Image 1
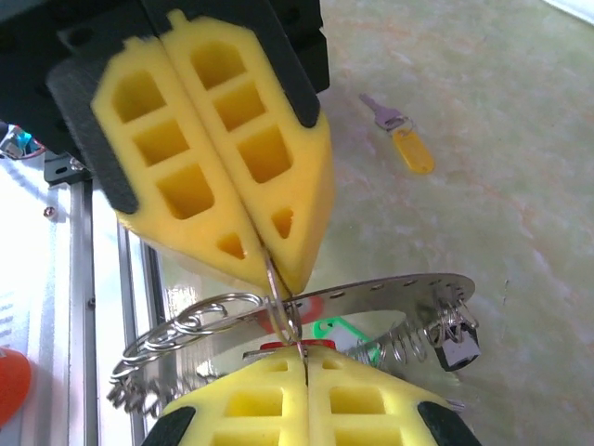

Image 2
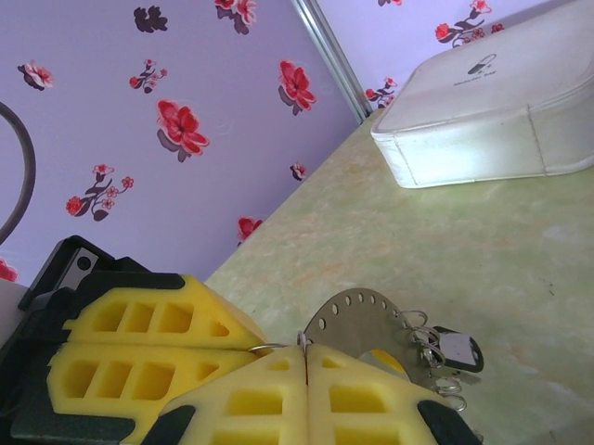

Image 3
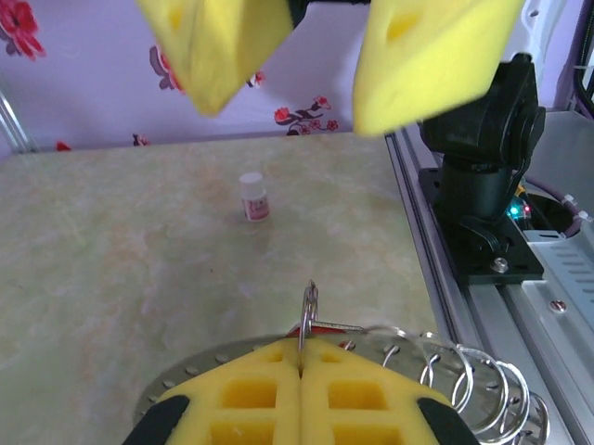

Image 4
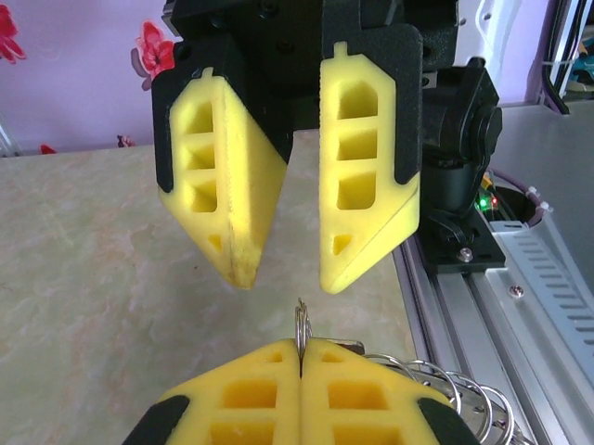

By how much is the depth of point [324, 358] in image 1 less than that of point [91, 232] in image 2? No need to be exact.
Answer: 55 centimetres
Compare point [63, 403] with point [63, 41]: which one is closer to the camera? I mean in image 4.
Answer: point [63, 403]
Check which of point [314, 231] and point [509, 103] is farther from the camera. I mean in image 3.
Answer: point [314, 231]
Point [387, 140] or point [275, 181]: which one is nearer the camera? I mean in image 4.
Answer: point [387, 140]
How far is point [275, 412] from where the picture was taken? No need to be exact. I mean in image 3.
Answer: 6 centimetres
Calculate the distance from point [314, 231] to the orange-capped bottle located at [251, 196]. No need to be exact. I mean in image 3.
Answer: 8 centimetres
